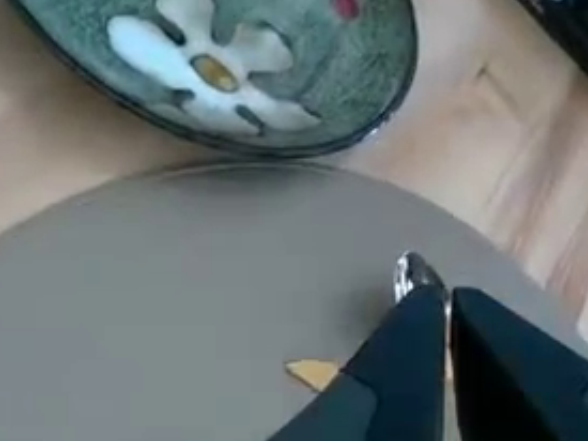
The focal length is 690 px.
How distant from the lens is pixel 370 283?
1.048 feet

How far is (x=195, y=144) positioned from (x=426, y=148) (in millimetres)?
132

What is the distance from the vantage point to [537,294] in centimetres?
36.6

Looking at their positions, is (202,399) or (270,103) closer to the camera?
(202,399)

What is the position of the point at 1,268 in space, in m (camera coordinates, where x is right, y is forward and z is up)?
(-0.098, 0.252, -0.016)

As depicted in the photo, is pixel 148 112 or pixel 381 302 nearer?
pixel 148 112

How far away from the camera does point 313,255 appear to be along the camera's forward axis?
12.25 inches

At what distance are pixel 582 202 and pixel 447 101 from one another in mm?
111

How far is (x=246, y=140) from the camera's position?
0.292 m

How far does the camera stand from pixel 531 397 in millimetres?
67

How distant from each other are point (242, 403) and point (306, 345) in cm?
3.7

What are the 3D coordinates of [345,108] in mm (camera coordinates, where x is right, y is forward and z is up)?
(25, 326, 53)

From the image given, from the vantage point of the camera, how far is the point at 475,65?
1.385 ft

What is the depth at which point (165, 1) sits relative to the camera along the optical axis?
32.5 cm

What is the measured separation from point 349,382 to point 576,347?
0.331 m

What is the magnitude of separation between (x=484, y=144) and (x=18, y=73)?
244 millimetres

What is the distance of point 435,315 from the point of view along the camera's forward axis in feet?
0.296

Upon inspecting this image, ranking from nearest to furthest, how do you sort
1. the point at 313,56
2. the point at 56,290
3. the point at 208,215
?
the point at 56,290 < the point at 208,215 < the point at 313,56

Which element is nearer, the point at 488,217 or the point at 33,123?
the point at 33,123

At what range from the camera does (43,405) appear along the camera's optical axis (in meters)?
0.241

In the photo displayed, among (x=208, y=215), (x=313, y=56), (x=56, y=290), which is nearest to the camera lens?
(x=56, y=290)

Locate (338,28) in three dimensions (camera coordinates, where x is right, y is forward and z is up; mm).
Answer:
(24, 352, 98)

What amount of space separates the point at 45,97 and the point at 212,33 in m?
0.084
